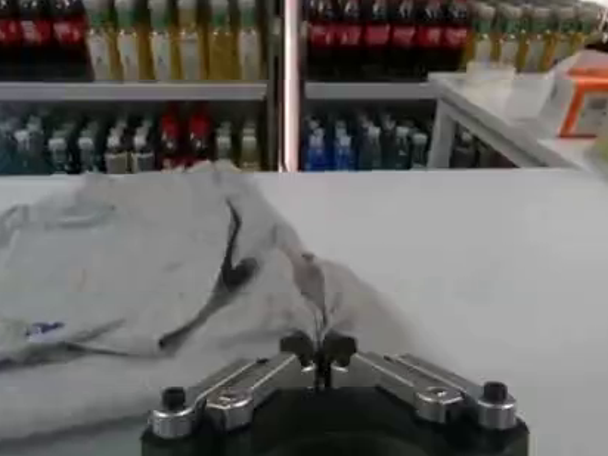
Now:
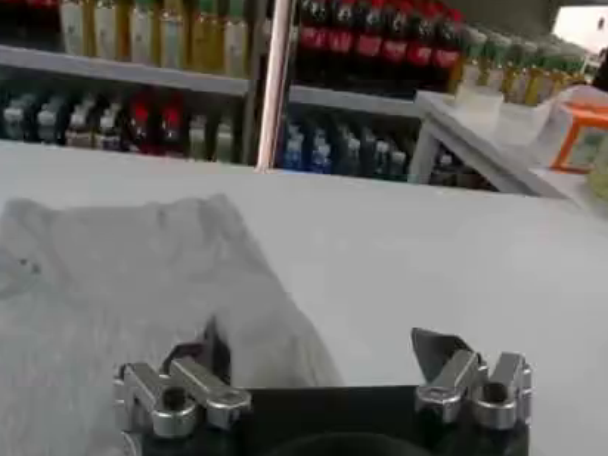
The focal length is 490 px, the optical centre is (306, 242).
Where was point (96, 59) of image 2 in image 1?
[124, 84]
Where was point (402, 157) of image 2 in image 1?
[423, 138]
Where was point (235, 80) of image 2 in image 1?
[253, 85]
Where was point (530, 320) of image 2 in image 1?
[521, 286]
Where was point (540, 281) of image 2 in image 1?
[535, 249]
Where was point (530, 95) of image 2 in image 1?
[546, 61]
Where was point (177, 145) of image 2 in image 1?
[206, 153]
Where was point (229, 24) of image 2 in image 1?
[242, 33]
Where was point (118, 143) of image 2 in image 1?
[152, 159]
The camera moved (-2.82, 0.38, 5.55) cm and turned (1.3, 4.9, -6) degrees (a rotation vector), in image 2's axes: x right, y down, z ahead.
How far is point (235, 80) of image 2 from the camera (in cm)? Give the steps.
In image 1: (253, 85)
Lens distortion: small
With the camera's turn undone = (253, 85) rotated by (-1.3, -4.9, 6) degrees = (227, 89)
Disparity in y = 89 - 80 = 9 px, too small to triangulate
Estimated depth ~ 117.2 cm
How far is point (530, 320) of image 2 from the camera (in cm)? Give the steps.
In image 1: (521, 286)
Lens distortion: small
With the camera's turn undone = (521, 286) rotated by (-1.3, -4.9, 6) degrees = (467, 315)
Disparity in x = 467 - 530 = -63 px
Pixels from centre = 467 - 306 = 161 px
Depth = (focal length * move right - pixels from centre * move ahead) / disparity = (490 * (-2.82) - 161 * 5.55) / (-63) = (-1381.8 - 893.55) / (-63) = -2275.35 / (-63) = 36.1 cm
